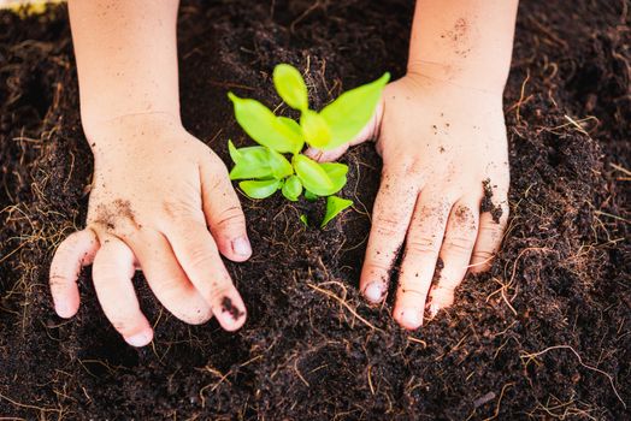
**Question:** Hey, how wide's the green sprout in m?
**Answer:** Around 0.070 metres, I'd say.

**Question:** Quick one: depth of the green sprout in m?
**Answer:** 0.401 metres, roughly.

